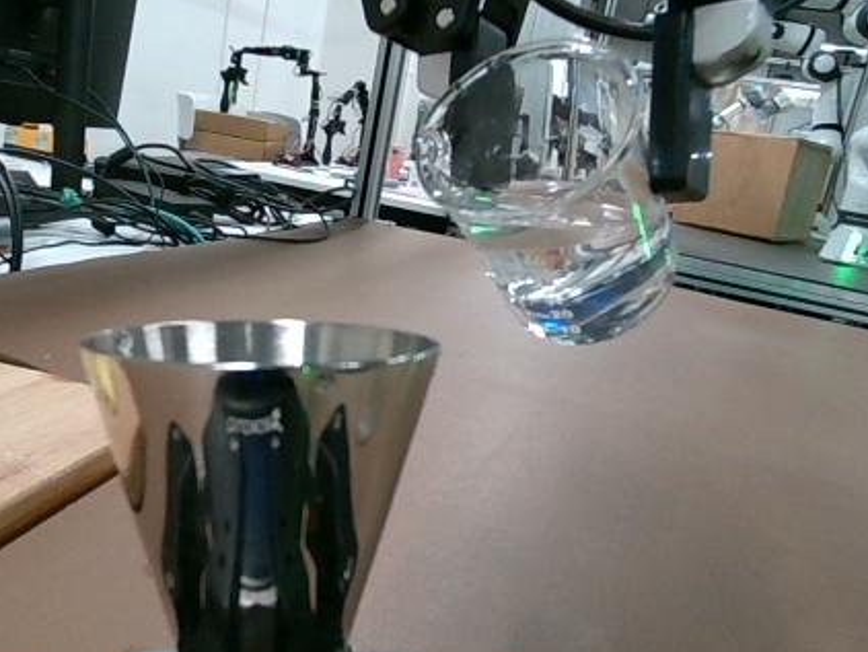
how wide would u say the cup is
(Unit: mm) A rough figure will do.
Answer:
Approximately 59 mm.
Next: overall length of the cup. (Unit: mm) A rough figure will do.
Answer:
That's around 99 mm.
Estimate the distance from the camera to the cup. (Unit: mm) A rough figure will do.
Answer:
The depth is 237 mm.
